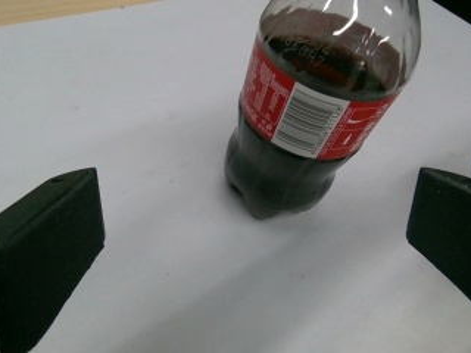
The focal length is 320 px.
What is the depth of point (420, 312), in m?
0.17
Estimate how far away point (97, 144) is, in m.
0.20
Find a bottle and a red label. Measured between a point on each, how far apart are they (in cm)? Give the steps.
Bottle: pixel (336, 47), depth ≈ 11.3 cm
Red label: pixel (320, 125), depth ≈ 12.5 cm
Difference in the image plane ≈ 2.6 cm
Depth difference = 12.5 − 11.3 = 1.2 cm
Total distance = √(difference in the image plane² + depth difference²) = √(2.6² + 1.2²) = 2.9 cm
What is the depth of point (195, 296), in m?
0.16
